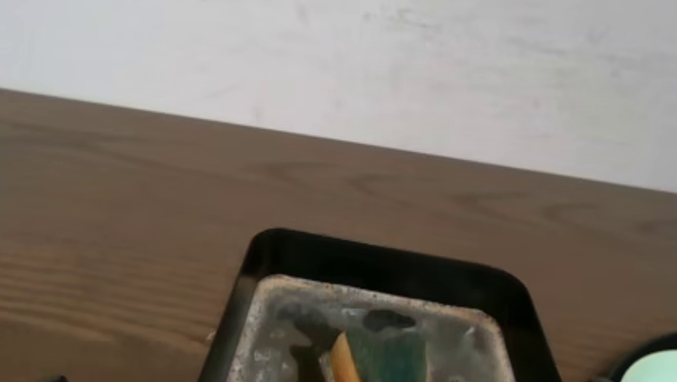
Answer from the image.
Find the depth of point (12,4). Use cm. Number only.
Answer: 54.4
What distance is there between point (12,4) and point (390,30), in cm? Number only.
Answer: 39.2
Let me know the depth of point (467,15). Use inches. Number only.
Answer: 21.7
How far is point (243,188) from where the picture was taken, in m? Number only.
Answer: 0.484
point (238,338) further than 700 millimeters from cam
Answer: no
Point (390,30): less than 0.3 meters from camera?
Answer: no
